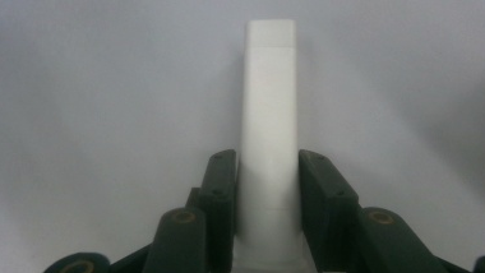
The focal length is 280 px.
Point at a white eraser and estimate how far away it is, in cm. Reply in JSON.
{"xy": [268, 128], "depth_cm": 8.0}
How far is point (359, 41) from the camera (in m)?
0.120
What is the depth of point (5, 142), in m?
0.127
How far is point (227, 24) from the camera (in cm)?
12.7
